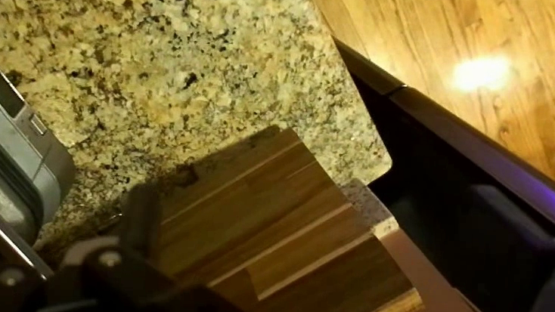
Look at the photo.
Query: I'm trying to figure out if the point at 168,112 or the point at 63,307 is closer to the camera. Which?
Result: The point at 63,307.
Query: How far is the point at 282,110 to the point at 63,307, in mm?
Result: 585 mm.
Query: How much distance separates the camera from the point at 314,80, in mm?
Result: 677 mm.
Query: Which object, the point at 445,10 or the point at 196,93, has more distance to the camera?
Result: The point at 445,10.
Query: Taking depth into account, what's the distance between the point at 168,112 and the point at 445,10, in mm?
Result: 1350 mm.
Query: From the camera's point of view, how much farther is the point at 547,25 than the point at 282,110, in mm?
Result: 1222 mm.
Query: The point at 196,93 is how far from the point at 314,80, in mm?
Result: 143 mm.
